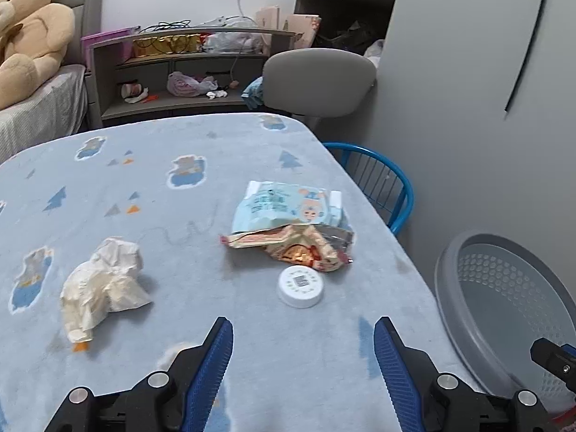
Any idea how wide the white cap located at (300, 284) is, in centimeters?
3.9
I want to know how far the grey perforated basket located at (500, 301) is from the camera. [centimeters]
38.6
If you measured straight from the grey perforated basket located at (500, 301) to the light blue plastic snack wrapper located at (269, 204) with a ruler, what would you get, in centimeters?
39.0
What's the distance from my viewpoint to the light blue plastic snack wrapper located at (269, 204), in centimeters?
28.1
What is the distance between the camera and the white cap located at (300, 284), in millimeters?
241
